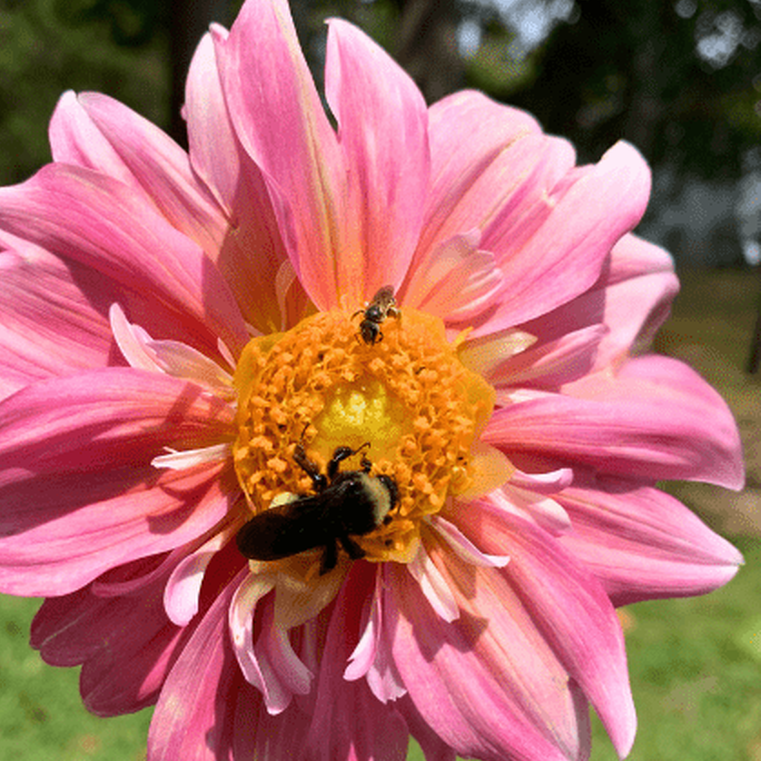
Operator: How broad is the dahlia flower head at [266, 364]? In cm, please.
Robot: 10.4 cm
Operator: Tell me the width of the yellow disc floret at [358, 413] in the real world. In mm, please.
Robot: 32 mm
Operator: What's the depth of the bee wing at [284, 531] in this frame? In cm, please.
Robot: 17.5 cm
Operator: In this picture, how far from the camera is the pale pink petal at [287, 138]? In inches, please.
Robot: 7.0 in
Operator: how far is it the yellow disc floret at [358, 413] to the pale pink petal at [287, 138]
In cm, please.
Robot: 3.8 cm
